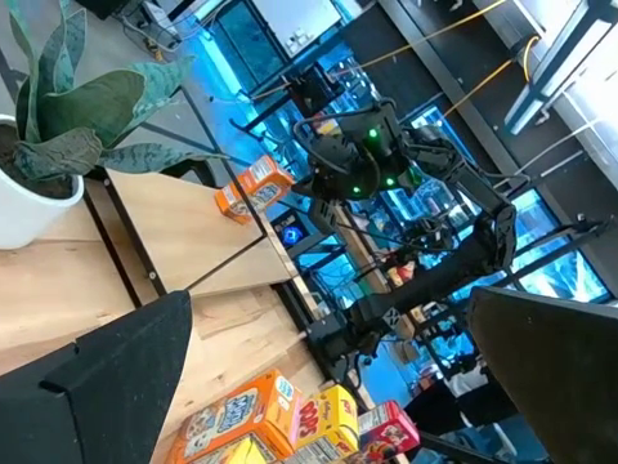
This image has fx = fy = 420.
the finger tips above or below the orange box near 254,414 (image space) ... above
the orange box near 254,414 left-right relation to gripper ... left
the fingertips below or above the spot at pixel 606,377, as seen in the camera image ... above
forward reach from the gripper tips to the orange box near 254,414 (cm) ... 19.8
